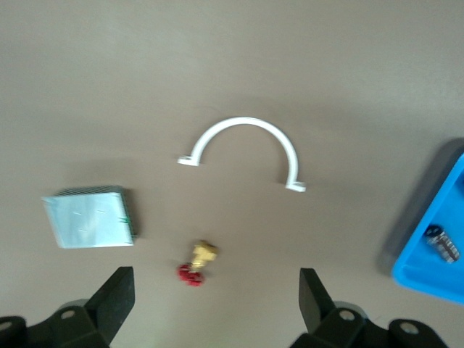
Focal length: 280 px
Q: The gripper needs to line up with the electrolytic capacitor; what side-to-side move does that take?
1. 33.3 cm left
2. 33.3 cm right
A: 2
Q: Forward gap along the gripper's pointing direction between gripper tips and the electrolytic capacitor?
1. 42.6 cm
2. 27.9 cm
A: 2
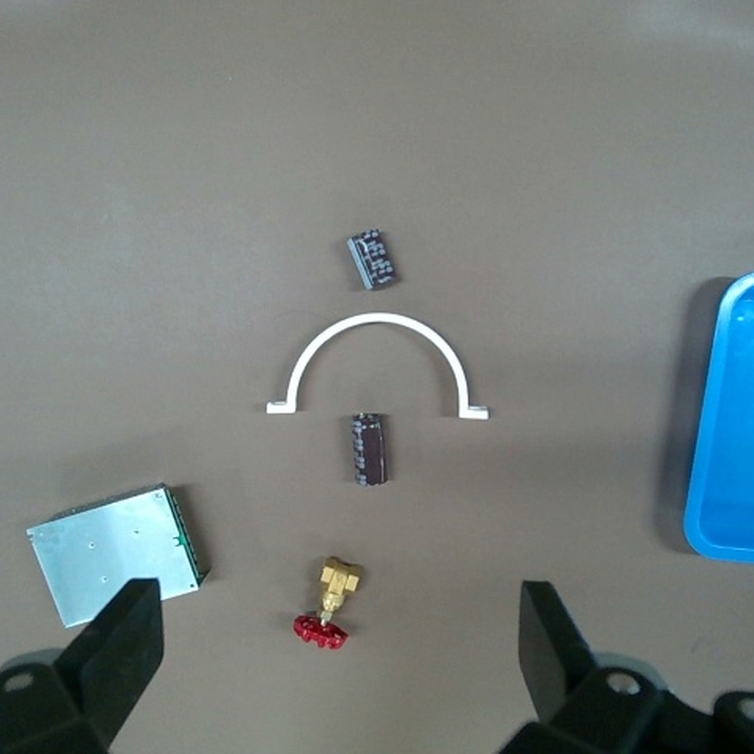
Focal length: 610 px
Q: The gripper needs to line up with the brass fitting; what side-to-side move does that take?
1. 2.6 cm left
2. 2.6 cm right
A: 1
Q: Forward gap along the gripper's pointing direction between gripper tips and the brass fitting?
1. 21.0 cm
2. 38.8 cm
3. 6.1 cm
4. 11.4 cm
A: 2
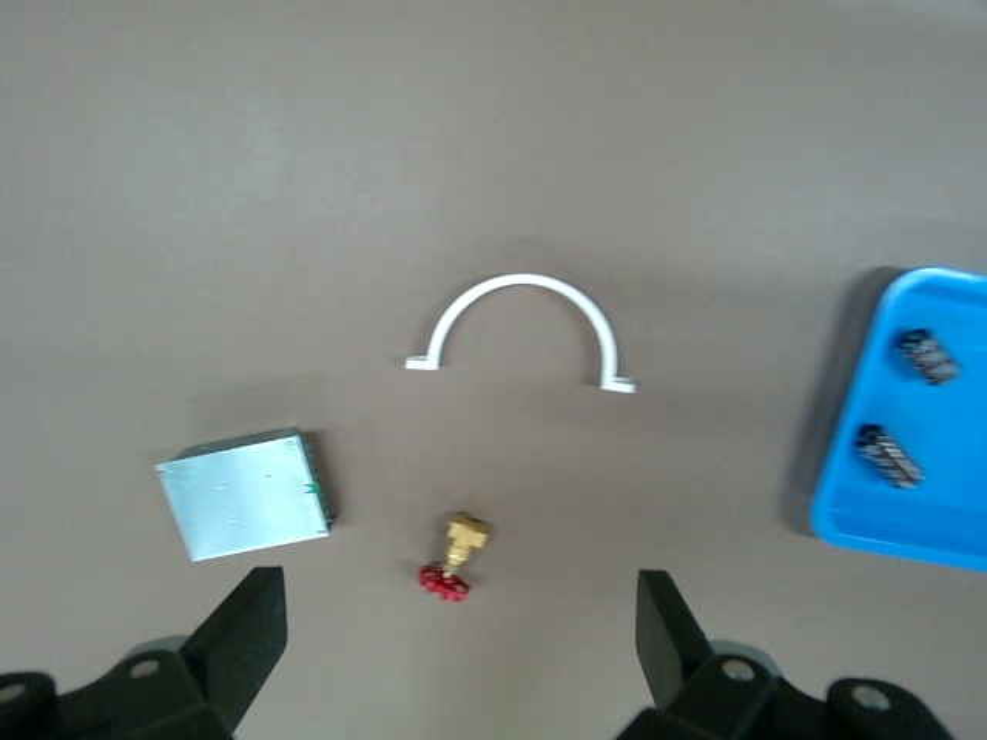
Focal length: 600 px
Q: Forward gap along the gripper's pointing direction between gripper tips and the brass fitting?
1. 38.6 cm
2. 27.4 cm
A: 1
